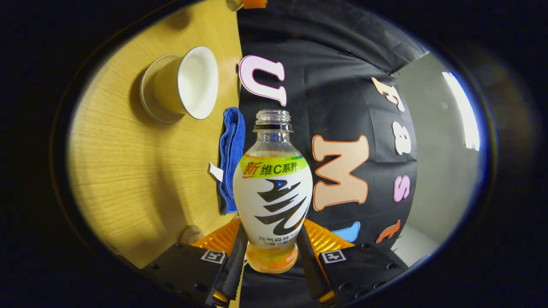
Distance of the uncapped bottle at x=274, y=192 from the lens in meters? Reply in plain English.
I'd estimate 0.081 m.
Judging by depth only, is the spot at pixel x=309, y=73 nearer to the viewer than the spot at pixel x=282, y=234? Yes or no?
No.
Which is at less depth: the spot at pixel x=211, y=193 or the spot at pixel x=238, y=257? Reply in plain English.
The spot at pixel x=238, y=257 is closer.
Is the spot at pixel x=268, y=149 more in the foreground than the spot at pixel x=317, y=96? Yes or no?
Yes.
camera to the spot at pixel x=245, y=66 distance pls
Answer in meters. Reply in plain English.
About 0.530 m.
